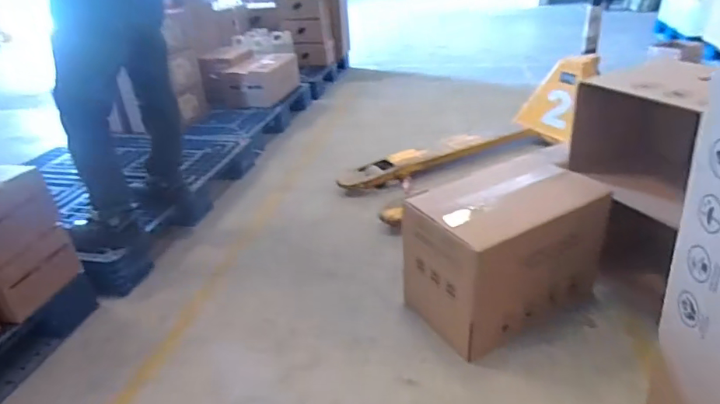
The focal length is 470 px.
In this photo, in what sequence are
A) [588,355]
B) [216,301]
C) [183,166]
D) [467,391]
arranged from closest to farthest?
[467,391]
[588,355]
[216,301]
[183,166]

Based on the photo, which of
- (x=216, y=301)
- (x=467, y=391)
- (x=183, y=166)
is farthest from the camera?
(x=183, y=166)

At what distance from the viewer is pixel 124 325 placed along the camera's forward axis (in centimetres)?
140.4

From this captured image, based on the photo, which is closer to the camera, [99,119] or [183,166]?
[99,119]

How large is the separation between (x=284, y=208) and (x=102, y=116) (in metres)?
0.801

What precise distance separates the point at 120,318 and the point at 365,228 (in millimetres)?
960

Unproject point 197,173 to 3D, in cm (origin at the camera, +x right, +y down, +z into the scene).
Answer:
(-72.1, -12.6, 205.9)

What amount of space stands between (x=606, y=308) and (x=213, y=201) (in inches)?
61.98

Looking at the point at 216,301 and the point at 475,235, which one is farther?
the point at 216,301

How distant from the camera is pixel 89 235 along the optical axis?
1555 mm

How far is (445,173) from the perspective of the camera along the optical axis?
2.190 m

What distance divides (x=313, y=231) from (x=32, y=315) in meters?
1.002

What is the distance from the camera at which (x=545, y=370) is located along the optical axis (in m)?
1.237

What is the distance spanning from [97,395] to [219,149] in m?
1.295

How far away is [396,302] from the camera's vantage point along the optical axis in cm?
145.3

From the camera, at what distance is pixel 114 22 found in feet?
5.116

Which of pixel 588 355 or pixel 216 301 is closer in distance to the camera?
pixel 588 355

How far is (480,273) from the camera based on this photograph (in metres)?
1.129

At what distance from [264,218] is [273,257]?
242 mm

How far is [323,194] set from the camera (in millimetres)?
2126

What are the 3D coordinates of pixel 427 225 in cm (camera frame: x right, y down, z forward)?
(18.2, 6.4, 125.6)

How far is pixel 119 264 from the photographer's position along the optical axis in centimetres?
154.9

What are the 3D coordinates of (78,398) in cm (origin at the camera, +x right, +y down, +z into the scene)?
(-75.9, 53.0, 125.7)
